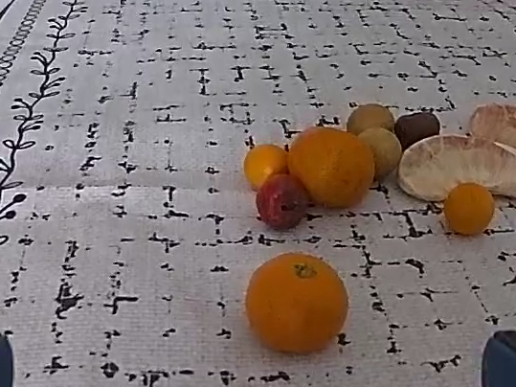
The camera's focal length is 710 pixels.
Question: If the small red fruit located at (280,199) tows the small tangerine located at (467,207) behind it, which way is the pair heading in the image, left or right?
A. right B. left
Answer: B.

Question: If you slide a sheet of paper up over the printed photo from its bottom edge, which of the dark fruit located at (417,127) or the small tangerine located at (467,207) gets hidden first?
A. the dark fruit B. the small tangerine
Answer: B.

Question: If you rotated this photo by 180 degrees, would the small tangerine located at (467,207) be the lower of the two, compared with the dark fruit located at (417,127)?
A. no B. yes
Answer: A.

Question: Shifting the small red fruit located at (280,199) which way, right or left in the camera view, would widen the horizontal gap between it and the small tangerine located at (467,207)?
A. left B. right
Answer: A.

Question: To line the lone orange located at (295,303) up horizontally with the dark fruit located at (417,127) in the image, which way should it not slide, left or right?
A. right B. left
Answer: B.

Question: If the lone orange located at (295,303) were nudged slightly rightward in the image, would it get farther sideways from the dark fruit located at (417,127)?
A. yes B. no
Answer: B.

